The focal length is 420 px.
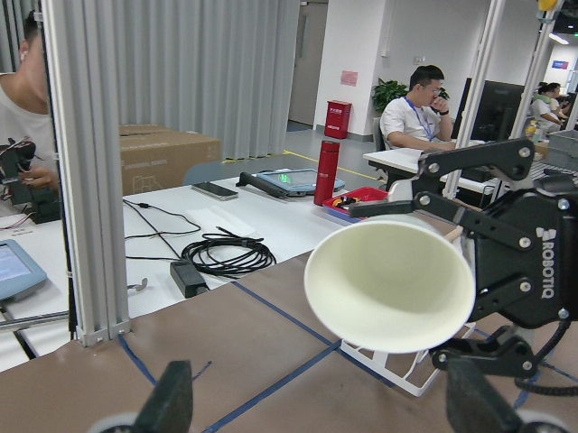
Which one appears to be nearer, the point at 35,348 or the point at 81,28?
the point at 81,28

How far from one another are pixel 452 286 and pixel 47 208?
1.142 m

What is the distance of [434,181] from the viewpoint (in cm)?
25.0

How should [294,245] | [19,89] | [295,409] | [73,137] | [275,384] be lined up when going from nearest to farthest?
1. [73,137]
2. [295,409]
3. [275,384]
4. [294,245]
5. [19,89]

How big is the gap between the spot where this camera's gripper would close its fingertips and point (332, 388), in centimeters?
44.2

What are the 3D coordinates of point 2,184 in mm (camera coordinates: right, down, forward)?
(-740, -86, 1069)

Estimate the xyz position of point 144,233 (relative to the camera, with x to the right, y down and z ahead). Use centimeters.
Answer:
(-38.4, 3.9, 110.1)

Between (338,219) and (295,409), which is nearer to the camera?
(295,409)

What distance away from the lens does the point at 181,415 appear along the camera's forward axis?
0.431ft

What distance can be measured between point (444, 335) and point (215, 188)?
4.285ft

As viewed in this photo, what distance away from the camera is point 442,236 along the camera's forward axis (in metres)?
0.229

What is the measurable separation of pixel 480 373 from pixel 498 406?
2.0 cm

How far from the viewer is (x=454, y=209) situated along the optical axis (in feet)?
0.798

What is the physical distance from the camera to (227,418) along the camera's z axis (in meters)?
0.500

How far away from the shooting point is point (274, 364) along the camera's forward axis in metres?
0.594

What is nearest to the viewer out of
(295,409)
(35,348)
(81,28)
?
(81,28)

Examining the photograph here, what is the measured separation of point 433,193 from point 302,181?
4.413 ft

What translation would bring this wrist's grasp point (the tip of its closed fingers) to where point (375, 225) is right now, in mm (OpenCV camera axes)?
(35, -53, 77)

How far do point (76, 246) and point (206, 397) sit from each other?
247 millimetres

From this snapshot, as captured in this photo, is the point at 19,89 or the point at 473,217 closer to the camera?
the point at 473,217

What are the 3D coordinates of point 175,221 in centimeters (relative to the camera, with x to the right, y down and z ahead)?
(-32.8, 0.9, 118.9)

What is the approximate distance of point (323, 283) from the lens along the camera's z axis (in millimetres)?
251

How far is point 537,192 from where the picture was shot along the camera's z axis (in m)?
0.240

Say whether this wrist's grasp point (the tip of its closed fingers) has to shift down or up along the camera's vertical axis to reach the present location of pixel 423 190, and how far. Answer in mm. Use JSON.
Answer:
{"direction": "up", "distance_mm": 74}

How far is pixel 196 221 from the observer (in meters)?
1.203

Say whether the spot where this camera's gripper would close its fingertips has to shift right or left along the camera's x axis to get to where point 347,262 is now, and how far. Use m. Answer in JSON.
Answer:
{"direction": "right", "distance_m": 0.022}

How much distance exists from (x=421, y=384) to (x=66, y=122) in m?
0.562
